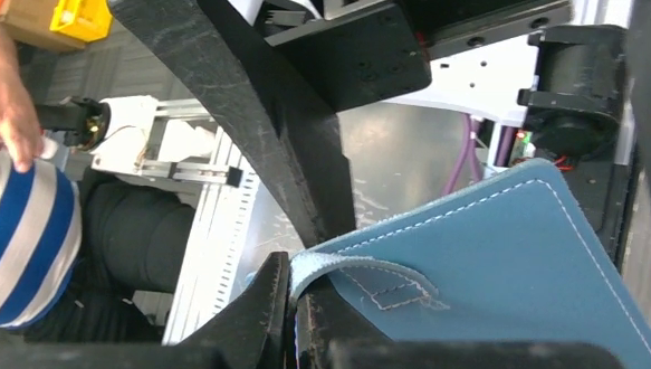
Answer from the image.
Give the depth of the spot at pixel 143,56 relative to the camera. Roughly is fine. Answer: 2702mm
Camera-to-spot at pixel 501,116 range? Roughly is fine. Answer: 391mm
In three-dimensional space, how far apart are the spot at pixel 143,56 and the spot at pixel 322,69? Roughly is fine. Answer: 2827mm
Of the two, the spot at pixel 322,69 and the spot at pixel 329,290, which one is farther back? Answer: the spot at pixel 322,69
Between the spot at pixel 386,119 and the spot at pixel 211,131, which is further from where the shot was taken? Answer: the spot at pixel 211,131
